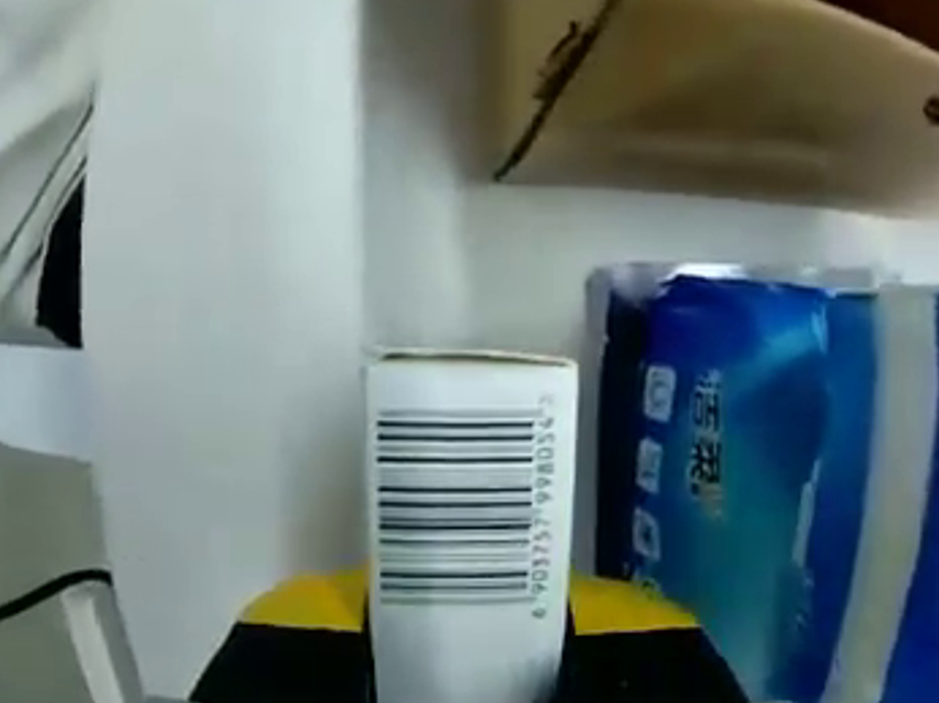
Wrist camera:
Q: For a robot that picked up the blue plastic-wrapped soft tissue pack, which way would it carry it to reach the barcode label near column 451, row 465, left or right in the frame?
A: Left.
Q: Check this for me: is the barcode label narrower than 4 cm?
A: Yep.
